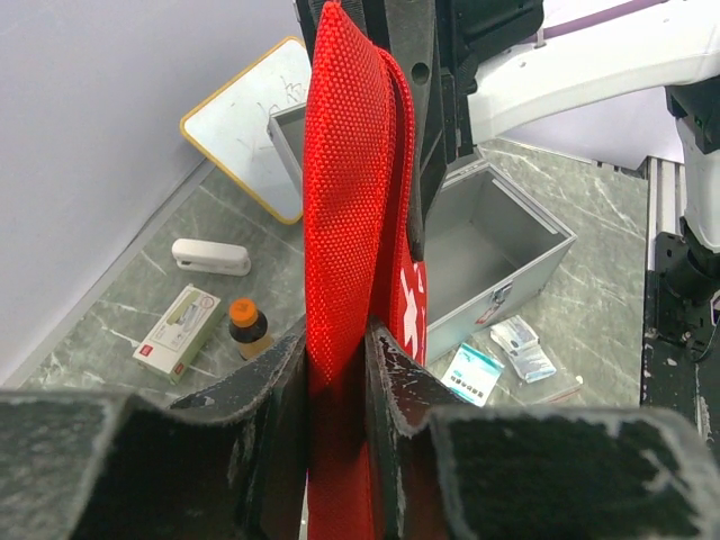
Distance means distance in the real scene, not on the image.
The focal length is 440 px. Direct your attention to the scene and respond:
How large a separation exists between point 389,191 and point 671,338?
0.620 metres

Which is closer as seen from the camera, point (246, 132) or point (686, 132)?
point (686, 132)

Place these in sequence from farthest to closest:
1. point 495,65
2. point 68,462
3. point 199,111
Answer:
point 199,111 → point 495,65 → point 68,462

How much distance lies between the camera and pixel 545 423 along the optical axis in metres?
0.039

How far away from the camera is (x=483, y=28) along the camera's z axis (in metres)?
0.273

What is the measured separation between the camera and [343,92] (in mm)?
100

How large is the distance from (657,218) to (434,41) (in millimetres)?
686

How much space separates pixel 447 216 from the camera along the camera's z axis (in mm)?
646

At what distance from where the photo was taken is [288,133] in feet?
1.798

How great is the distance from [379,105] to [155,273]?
1.976 ft

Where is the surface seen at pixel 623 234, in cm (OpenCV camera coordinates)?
(41.8, -6.0, 68.8)

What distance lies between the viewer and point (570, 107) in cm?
32.9

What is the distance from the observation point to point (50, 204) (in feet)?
1.728

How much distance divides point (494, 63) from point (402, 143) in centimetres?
23.8

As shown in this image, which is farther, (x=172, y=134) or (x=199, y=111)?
(x=172, y=134)

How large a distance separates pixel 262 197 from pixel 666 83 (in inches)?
19.05

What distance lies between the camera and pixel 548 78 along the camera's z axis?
0.310 meters

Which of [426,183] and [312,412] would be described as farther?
[426,183]

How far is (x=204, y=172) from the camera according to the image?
0.754m

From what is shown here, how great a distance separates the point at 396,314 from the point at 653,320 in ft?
1.963

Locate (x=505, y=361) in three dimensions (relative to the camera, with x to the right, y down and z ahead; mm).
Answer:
(186, 113, 558)

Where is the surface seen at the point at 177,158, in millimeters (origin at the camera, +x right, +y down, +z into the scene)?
(-295, -186, 711)

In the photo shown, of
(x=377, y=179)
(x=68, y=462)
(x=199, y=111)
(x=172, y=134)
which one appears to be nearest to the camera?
(x=68, y=462)
